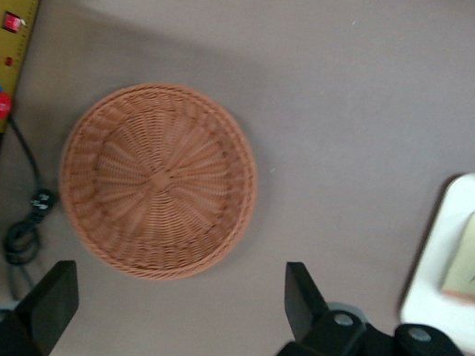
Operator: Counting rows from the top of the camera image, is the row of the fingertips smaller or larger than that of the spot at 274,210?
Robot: Larger.
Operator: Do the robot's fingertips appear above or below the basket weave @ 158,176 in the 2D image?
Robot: Below.
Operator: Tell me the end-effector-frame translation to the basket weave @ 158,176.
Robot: 6.7 cm to the left / 4.7 cm down / 38.9 cm forward.
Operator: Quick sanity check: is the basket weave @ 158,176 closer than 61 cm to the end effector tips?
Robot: Yes.
